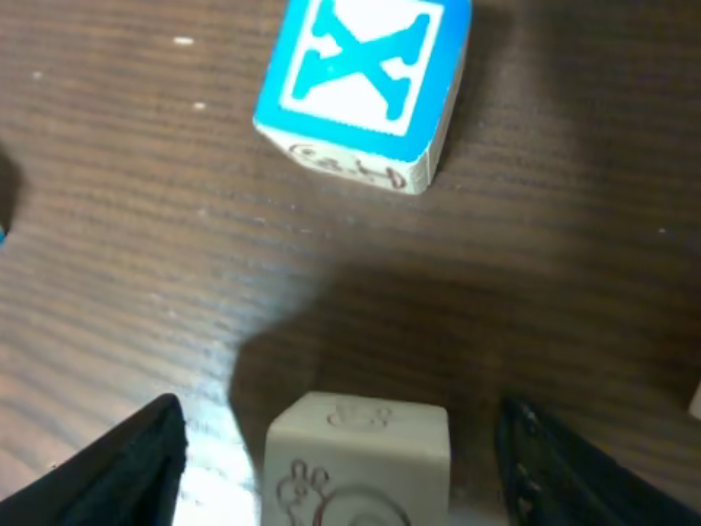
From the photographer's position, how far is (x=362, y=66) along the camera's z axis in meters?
0.078

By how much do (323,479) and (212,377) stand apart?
46 millimetres

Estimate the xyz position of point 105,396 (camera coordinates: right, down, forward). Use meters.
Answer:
(-0.062, 0.034, 0.116)

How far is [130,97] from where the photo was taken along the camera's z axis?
0.390 feet

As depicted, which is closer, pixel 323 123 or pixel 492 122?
pixel 323 123

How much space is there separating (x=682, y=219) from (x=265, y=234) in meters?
0.087

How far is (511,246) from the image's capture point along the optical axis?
0.333 ft

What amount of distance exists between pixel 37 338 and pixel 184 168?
0.060 metres

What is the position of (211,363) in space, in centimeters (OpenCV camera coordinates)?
(-3.3, 2.4, 11.2)

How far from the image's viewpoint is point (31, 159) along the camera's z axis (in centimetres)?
12.3

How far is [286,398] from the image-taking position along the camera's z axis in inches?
4.27

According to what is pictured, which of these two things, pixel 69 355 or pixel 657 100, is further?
pixel 69 355

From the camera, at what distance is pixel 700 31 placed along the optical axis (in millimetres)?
97

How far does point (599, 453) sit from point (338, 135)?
0.065 meters

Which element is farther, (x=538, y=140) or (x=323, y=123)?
(x=538, y=140)

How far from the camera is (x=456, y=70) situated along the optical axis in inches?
3.04

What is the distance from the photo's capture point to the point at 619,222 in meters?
0.098

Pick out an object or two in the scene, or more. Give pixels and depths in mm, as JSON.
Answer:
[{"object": "cream block", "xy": [358, 456], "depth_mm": 75}]
